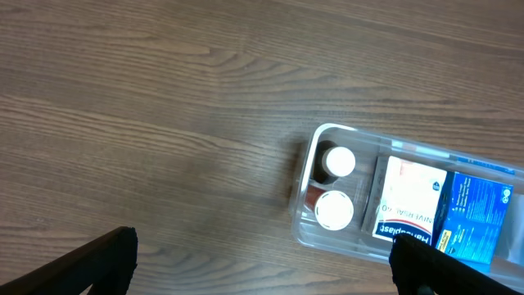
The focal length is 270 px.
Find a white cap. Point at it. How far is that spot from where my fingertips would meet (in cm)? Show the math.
Where the fingertips would meet: pixel (260, 242), depth ≈ 9.5 cm
White cap: pixel (333, 206), depth ≈ 23.1 cm
Ahead = object depth − fingertip depth = 23.1 − 9.5 = 13.6 cm
Right of the fingertips ≈ 6.2 cm
Down from the fingertips ≈ 1.7 cm
Straight-line distance = √(ahead² + right² + down²) = √(13.6² + 6.2² + 1.7²) = 15.0 cm
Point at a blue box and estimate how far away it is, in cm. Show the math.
Location: (476, 197)
Opposite edges: (438, 211), (501, 229)
Apparent size = √((501 − 438)² + (229 − 211)²) = 66 px
Actual size ≈ 8.8 cm
Depth = focal length × actual size ÷ apparent size = 270 × 8.8 ÷ 66 = 36.0 cm
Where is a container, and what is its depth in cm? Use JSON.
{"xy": [375, 143], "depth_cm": 31.5}
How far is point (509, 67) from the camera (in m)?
0.41
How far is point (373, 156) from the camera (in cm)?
38.5
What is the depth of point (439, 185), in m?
0.34
